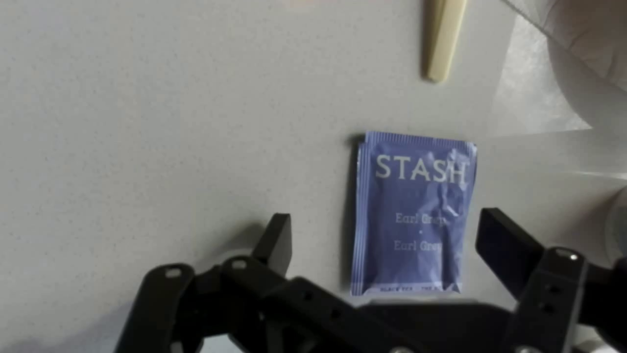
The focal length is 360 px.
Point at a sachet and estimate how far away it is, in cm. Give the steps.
Position in the image: (417, 220)
Edges: (409, 292), (418, 136)
Span in pixels = √((418 - 409)² + (292 - 136)²) = 156 px
Physical span ≈ 7.6 cm
Distance from the camera = focal length · physical span / span in pixels = 360 · 7.6 / 156 = 17.5 cm
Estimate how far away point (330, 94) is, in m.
0.163
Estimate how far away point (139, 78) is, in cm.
14.0
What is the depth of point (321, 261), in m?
0.167
